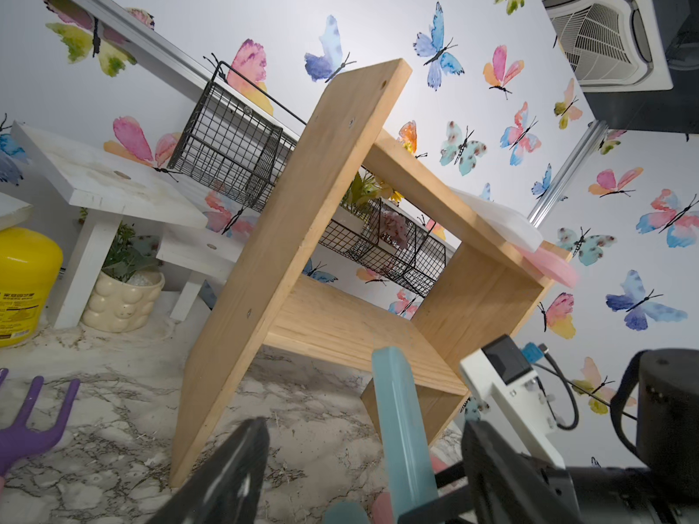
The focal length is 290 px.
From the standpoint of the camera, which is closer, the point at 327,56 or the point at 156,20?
the point at 156,20

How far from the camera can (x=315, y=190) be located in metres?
0.295

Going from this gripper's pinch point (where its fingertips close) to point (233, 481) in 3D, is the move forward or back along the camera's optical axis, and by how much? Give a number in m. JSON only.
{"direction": "back", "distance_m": 0.020}

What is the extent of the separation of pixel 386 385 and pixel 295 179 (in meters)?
0.249

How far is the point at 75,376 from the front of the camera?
0.387 metres

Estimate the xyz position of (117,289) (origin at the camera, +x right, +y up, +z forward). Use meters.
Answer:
(-0.323, -0.036, 0.430)

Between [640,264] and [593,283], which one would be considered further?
[593,283]

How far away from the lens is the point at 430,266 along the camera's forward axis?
0.840 metres

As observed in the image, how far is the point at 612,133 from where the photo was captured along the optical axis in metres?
0.827

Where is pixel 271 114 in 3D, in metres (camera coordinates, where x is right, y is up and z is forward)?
(-0.140, 0.251, 0.548)

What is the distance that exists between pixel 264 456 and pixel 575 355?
0.877 meters

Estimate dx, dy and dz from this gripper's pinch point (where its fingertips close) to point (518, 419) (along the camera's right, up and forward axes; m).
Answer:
(0.103, -0.042, 0.086)

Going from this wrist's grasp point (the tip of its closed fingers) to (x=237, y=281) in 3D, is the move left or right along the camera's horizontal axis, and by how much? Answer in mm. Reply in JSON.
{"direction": "left", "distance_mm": 154}

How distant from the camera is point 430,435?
1.658 feet

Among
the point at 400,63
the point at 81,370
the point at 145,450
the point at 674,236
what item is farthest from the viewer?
the point at 674,236

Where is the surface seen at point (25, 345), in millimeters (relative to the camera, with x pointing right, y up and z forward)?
(-388, -94, 373)

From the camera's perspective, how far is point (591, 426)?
2.099 ft

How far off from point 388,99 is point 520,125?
2.379 feet

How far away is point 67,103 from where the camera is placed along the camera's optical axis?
0.478 meters

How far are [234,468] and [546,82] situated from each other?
3.333 feet

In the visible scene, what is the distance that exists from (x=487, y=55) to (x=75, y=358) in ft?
3.015

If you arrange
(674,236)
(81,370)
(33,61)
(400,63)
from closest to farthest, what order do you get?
(400,63)
(81,370)
(33,61)
(674,236)

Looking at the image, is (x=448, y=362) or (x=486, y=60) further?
(x=486, y=60)

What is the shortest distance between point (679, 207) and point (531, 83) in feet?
1.475

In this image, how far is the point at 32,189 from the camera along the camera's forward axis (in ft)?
1.629

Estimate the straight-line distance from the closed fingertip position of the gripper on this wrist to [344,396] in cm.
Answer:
60.4

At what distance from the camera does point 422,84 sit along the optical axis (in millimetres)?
638
